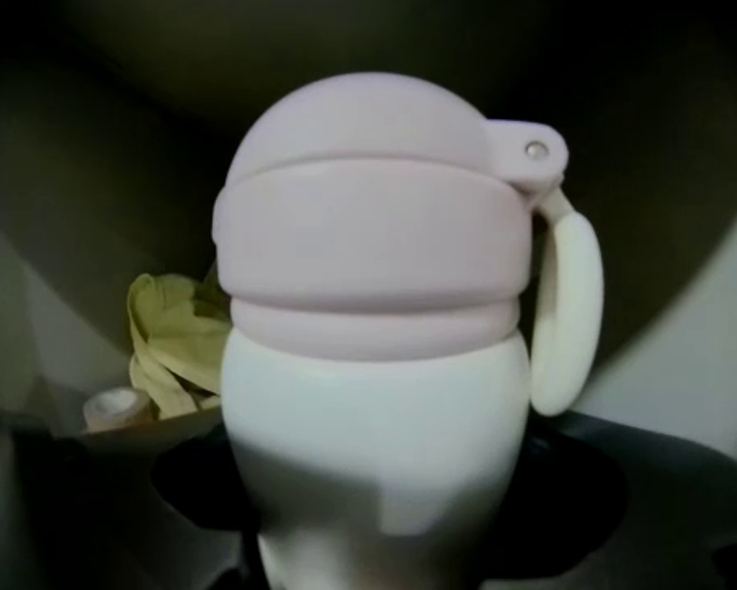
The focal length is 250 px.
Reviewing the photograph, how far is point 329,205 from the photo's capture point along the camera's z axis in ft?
0.13

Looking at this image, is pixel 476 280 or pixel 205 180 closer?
pixel 476 280

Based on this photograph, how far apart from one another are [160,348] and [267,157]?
0.518ft

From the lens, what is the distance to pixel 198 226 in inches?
8.96

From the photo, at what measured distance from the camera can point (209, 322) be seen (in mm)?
150

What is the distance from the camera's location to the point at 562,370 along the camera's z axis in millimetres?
52

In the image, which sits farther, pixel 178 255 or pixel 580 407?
pixel 178 255

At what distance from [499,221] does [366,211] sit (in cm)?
2.8

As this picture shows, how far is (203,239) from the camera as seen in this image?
0.24 meters

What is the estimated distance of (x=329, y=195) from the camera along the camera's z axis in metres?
0.04

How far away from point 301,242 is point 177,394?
5.96 inches

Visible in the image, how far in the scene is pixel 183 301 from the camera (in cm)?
15.6

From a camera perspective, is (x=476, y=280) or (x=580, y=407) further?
(x=580, y=407)

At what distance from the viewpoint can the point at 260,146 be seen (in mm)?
46

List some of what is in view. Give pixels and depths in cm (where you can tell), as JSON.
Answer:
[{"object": "yellow-green cloth", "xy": [170, 332], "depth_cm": 13.9}, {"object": "small white cap", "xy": [110, 407]}, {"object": "cup", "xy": [375, 424], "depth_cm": 4.5}]

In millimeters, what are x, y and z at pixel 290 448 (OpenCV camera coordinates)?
(-18, 34, 50)

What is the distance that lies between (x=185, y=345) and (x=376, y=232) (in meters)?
0.16

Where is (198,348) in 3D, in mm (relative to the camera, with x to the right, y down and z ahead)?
(-106, 35, 136)
